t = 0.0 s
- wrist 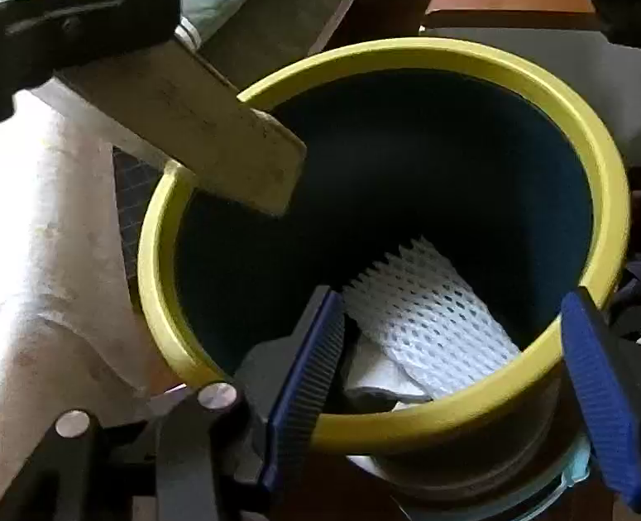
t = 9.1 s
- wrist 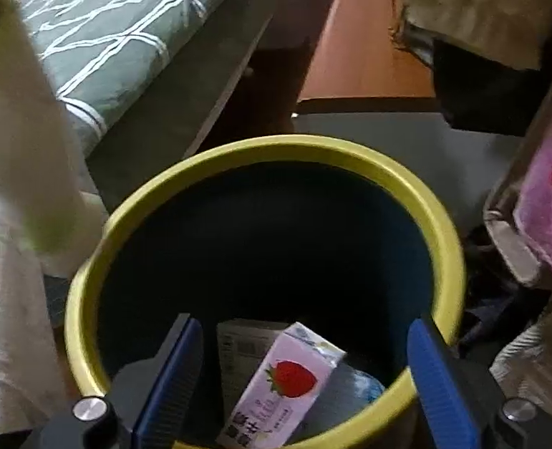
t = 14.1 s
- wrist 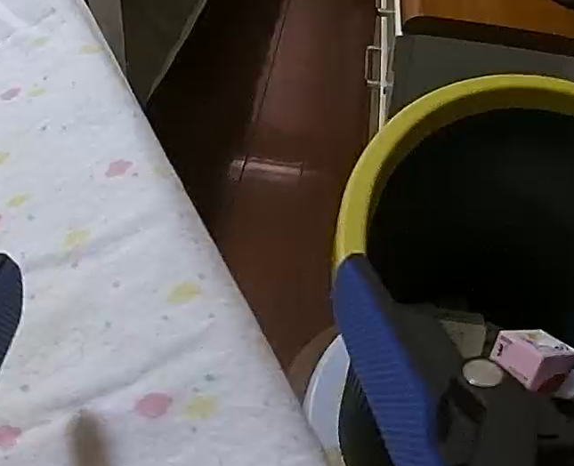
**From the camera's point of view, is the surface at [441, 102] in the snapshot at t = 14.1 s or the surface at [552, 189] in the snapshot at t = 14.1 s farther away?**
the surface at [552, 189] in the snapshot at t = 14.1 s

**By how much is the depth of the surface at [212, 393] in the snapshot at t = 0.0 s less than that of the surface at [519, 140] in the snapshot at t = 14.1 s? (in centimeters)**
21.3 cm

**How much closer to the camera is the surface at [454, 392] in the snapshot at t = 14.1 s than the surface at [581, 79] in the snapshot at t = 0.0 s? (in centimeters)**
42.5 cm

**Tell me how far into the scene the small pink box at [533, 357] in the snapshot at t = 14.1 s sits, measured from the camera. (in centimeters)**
29.8 cm

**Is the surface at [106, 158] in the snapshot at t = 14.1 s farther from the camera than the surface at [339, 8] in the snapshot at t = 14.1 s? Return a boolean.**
false

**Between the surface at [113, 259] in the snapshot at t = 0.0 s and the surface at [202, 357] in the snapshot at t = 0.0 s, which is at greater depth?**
the surface at [113, 259] in the snapshot at t = 0.0 s

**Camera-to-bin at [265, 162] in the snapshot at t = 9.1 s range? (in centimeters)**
32.6 cm

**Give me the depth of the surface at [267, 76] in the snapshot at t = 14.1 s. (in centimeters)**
144.1 cm

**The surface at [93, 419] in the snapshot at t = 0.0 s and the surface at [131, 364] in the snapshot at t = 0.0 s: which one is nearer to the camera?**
the surface at [93, 419] in the snapshot at t = 0.0 s

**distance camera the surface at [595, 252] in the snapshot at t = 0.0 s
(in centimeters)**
17.4 cm

